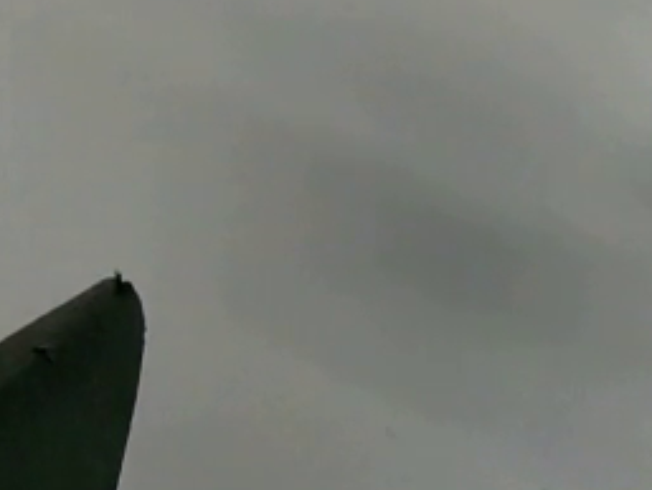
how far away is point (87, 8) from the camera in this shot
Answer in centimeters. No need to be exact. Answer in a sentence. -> Relative to the camera, point (87, 8) sits at a depth of 43 centimeters.
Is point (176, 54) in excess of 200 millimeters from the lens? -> yes
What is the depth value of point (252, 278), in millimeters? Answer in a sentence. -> The distance between the lens and point (252, 278) is 412 millimeters.
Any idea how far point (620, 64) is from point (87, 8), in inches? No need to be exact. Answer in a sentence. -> From point (620, 64) to point (87, 8) it is 9 inches.
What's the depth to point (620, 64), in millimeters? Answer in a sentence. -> Point (620, 64) is at a depth of 357 millimeters.
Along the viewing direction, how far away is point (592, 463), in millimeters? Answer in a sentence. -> The distance between the lens and point (592, 463) is 371 millimeters.
